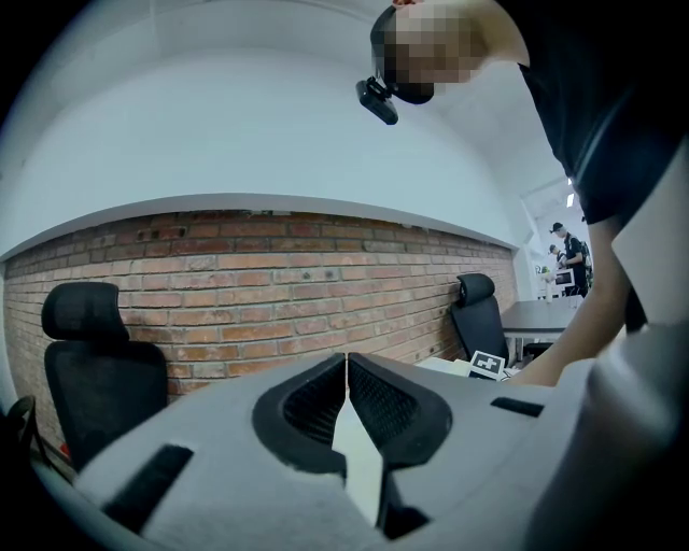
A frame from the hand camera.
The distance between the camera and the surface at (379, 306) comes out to 66.6 cm.
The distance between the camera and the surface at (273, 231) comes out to 55.3 cm.
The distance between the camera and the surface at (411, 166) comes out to 73.3 cm.
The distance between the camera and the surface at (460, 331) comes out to 68.9 cm.
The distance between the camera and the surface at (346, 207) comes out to 56.3 cm.
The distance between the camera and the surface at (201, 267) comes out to 43.8 cm.
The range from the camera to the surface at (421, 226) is 79.5 cm.
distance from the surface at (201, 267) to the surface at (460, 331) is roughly 113.2 cm
